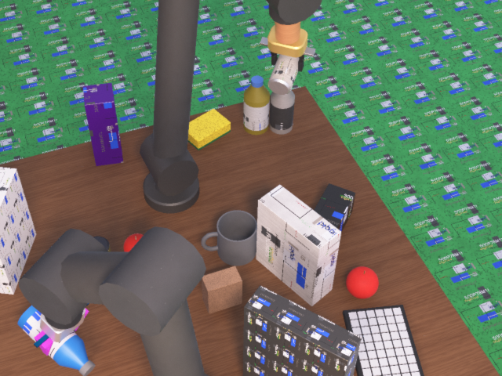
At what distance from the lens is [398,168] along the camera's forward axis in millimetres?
3146

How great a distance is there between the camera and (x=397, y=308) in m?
1.659

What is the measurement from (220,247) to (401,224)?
137.7 centimetres

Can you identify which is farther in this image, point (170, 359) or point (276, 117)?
point (276, 117)

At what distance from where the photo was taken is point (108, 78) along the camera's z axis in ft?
11.423

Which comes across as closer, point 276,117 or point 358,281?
point 358,281

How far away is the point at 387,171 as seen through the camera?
313.4 centimetres

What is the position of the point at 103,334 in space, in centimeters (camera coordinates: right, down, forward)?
(-30.6, 30.4, 162.4)

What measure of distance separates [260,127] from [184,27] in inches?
21.56

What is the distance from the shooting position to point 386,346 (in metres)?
1.597

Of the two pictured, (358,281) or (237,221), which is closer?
(358,281)

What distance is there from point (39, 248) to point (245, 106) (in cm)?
61.0

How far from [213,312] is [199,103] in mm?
1840

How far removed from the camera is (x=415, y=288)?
67.45 inches

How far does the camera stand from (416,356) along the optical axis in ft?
5.206

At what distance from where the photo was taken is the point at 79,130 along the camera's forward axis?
10.698 feet

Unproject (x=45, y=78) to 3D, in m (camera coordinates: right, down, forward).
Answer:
(-0.910, -0.484, 3.475)
